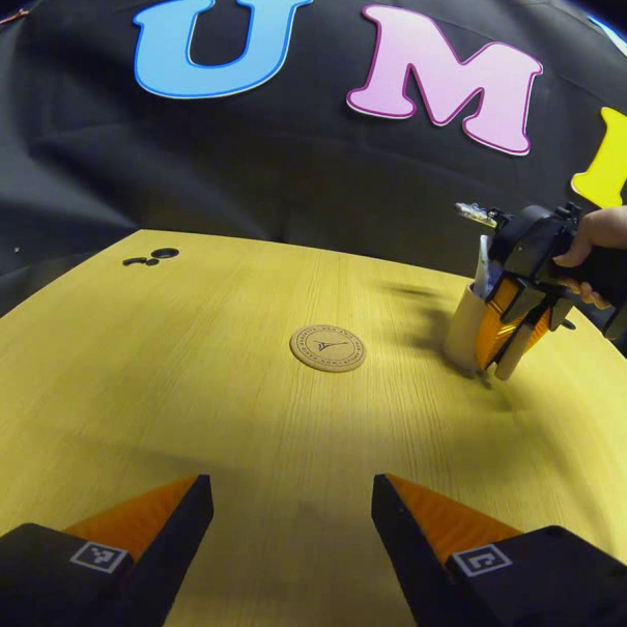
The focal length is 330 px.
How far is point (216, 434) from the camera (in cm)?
26.0
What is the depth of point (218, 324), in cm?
39.9
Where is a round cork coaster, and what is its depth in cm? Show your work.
Position in the image: (326, 346)
Edge pixels: (291, 348), (365, 348)
Apparent span = 365 - 291 = 74 px
Physical span ≈ 8.8 cm
Distance = focal length · physical span / apparent span = 330 · 8.8 / 74 = 39.2 cm
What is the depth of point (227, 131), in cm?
47.3
